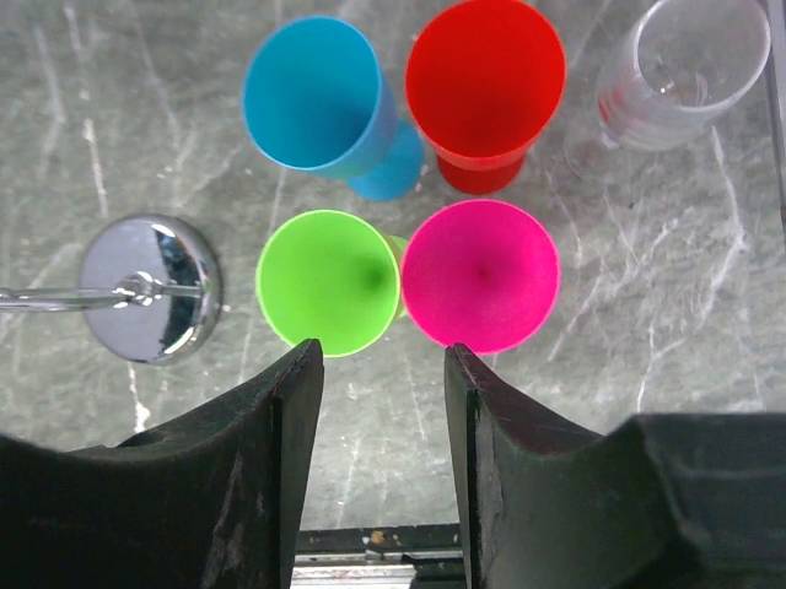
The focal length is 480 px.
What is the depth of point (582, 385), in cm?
40.8
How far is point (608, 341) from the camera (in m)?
0.403
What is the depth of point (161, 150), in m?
0.465
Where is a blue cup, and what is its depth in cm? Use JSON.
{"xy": [321, 115], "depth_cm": 33.9}
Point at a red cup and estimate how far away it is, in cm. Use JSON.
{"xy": [484, 85], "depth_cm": 31.3}
